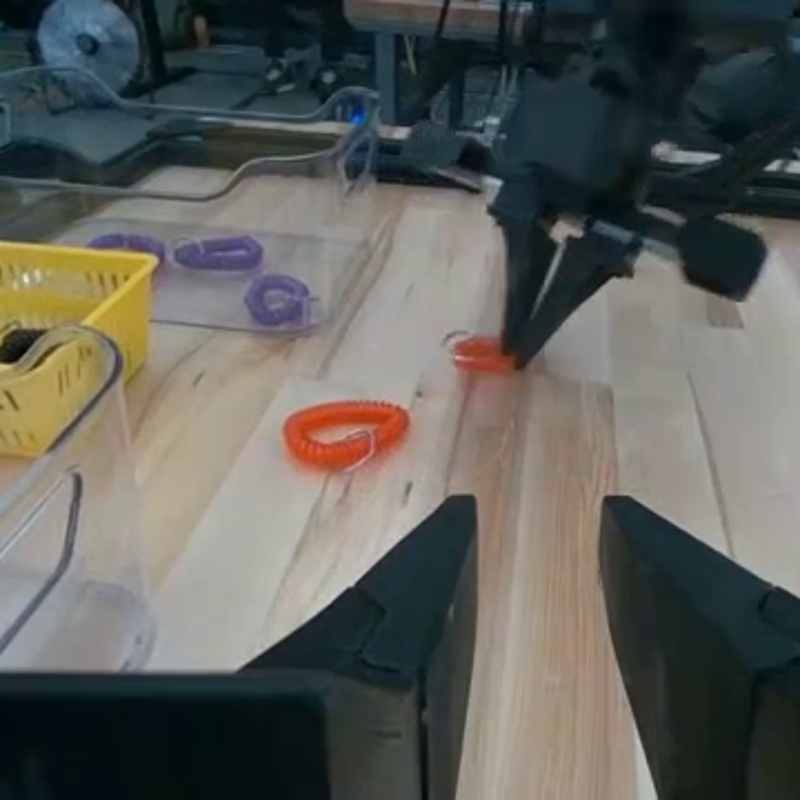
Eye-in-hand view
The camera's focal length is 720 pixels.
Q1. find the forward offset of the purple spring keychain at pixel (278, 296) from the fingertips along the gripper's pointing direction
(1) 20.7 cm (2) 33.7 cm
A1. 2

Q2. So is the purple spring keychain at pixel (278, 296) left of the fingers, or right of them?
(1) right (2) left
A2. 2

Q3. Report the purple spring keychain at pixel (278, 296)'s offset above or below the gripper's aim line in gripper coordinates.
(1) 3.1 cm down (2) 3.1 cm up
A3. 1

